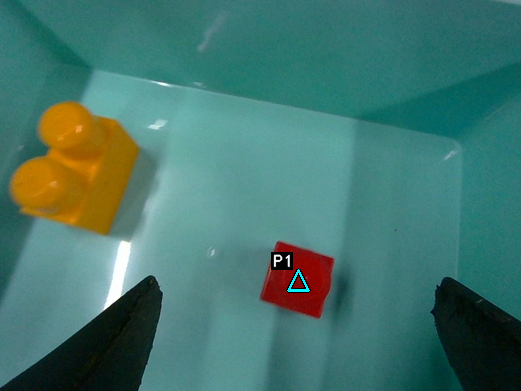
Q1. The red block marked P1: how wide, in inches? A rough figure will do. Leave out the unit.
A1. 1

